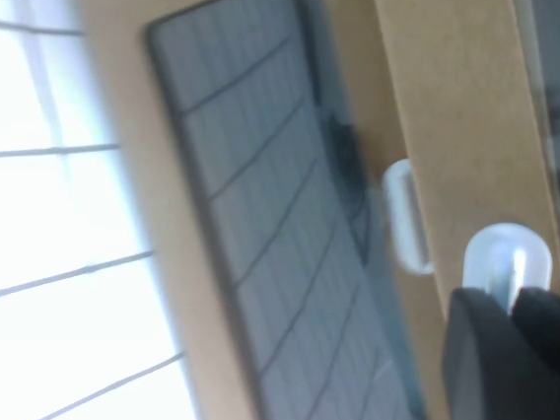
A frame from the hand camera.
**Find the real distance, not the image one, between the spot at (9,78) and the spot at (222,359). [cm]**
14.6 cm.

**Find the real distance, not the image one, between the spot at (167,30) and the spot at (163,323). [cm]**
12.9 cm.

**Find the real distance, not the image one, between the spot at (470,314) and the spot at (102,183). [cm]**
18.9 cm.

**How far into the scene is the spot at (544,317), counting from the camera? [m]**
0.102 m.

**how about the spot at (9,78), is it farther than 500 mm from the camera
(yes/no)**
No.

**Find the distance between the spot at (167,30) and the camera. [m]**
0.240 m.

